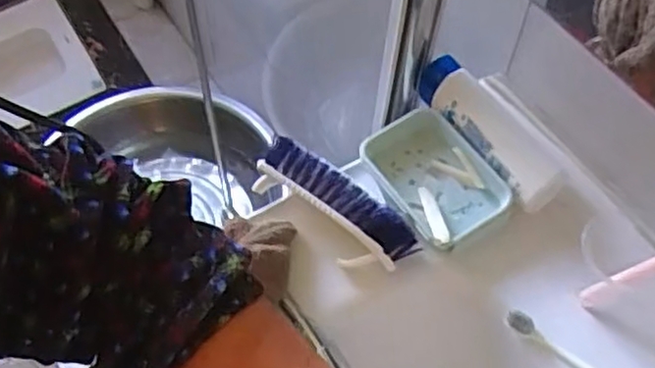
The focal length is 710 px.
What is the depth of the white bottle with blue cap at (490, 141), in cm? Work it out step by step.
Edge pixels: (427, 65), (552, 199)
True size across the view ≈ 16.2 cm
Size in the image = √((552 - 427)² + (199 - 65)²) = 183 px
Depth = focal length · true size / size in the image = 710 · 16.2 / 183 = 62.9 cm
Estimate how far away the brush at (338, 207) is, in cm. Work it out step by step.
Edge pixels: (270, 147), (410, 254)
True size across the view ≈ 15.1 cm
Size in the image = √((410 - 270)² + (254 - 147)²) = 176 px
Depth = focal length · true size / size in the image = 710 · 15.1 / 176 = 60.9 cm
